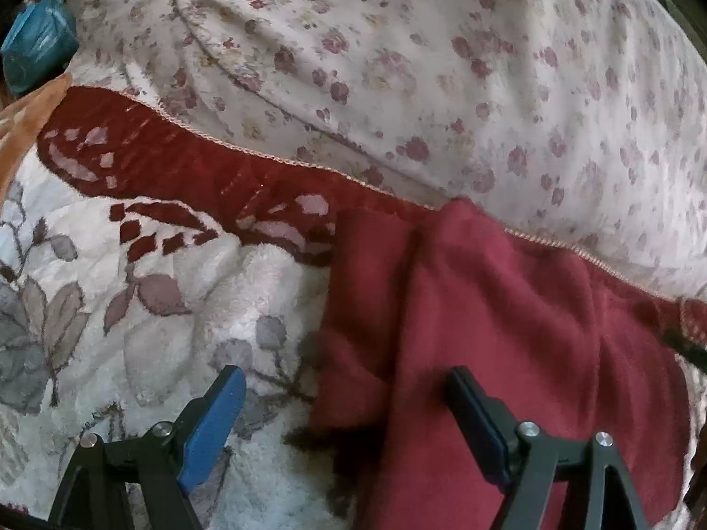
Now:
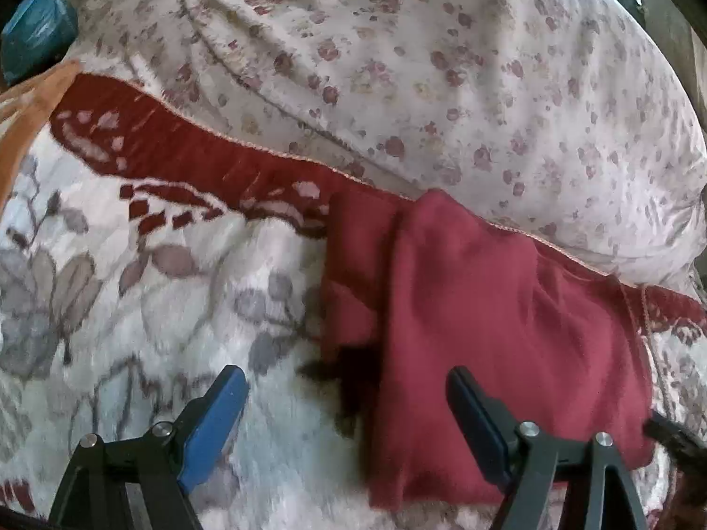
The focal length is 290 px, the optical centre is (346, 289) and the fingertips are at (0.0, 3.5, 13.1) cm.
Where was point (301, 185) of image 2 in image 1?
[306, 199]
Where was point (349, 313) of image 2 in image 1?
[347, 380]
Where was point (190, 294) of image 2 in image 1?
[173, 337]
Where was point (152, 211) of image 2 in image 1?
[144, 233]
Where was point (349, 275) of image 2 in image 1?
[352, 322]
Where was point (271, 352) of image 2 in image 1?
[257, 413]
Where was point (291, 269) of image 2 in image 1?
[286, 309]
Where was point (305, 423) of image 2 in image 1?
[292, 498]
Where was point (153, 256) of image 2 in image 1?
[139, 288]
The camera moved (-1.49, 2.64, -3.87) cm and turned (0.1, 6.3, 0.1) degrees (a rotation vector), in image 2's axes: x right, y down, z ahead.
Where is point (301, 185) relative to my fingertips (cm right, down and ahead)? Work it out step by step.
Match in image 1: (306, 199)
Lens distortion: small
Without the rotation = (306, 199) rotated by (-0.1, -6.3, -0.1) degrees = (273, 198)
Disparity in x = 273 - 301 = -28 px
Pixels from centre = 273 - 346 = -73 px
Depth = (focal length * move right - pixels from centre * move ahead) / disparity = (290 * (-1.49) - (-73) * (-3.87)) / (-28) = (-432.1 - 282.51) / (-28) = -714.61 / (-28) = 25.5 cm
Right of the camera ~ -4.2 cm
Down from the camera ~ -9.7 cm
Offset = (right, down, depth) - fingertips = (-4.2, -9.7, 25.5) - (0.0, 3.5, 13.1) = (-4.2, -13.2, 12.4) cm
Would closing now pinch that exact spot? no
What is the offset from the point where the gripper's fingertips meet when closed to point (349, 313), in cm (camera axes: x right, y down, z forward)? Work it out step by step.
Match in image 1: (347, 380)
Lens distortion: small
Without the rotation = (347, 380) rotated by (-0.1, -6.3, -0.1) degrees = (315, 381)
Disparity in y = 381 - 313 = 68 px
Pixels from centre = 381 - 289 = 92 px
Depth = (focal length * move down - pixels from centre * move ahead) / disparity = (290 * 2.64 - 92 * (-3.87)) / 68 = (765.6 - (-356.04)) / 68 = 1121.64 / 68 = 16.5 cm
Right of the camera = (x - centre x) * depth / focal length = (349 - 346) * 16.5 / 290 = 0.2 cm
Down from the camera = (y - centre y) * depth / focal length = (313 - 289) * 16.5 / 290 = 1.4 cm
Offset = (right, down, depth) - fingertips = (0.2, 1.4, 16.5) - (0.0, 3.5, 13.1) = (0.2, -2.1, 3.4) cm
Would closing now pinch that exact spot? no
